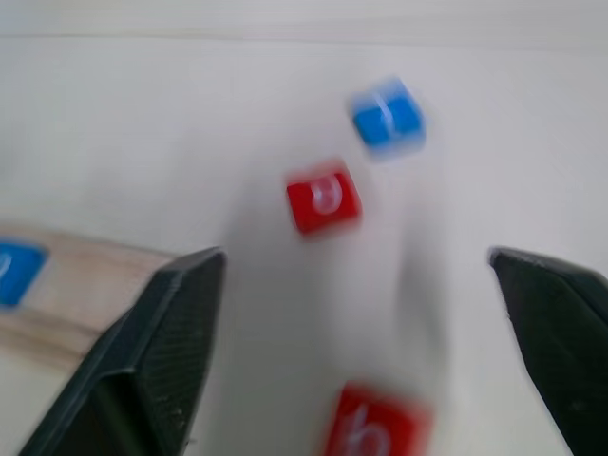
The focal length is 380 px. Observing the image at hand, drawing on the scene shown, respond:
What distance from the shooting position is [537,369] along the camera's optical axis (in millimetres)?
78

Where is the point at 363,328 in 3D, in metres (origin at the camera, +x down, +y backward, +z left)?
(0.039, -0.146, -0.025)

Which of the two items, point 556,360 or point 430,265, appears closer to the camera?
point 556,360

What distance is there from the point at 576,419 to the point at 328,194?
122 mm

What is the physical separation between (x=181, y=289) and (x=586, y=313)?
0.075 meters

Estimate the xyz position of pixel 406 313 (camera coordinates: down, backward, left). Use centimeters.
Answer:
(3.3, -14.5, -4.2)

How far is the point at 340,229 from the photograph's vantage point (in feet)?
0.547

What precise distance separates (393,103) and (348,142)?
0.031 m

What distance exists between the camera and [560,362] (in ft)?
0.233

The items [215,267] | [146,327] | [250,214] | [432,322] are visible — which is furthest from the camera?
[250,214]

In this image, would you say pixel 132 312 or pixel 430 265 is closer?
pixel 132 312

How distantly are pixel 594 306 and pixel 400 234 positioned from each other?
96 mm

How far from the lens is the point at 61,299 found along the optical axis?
0.551ft

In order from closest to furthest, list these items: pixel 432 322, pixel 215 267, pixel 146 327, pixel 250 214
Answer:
pixel 146 327 → pixel 215 267 → pixel 432 322 → pixel 250 214

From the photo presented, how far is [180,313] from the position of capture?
0.070 metres

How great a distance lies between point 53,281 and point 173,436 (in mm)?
141

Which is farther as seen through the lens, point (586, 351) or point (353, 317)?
point (353, 317)

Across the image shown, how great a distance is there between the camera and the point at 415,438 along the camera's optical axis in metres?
0.114

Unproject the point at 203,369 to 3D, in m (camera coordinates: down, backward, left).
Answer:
(0.031, -0.081, 0.021)

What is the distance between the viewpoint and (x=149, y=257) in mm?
173

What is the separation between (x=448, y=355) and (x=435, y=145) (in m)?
0.096

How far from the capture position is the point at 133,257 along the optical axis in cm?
17.4

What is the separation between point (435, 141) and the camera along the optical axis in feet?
0.585
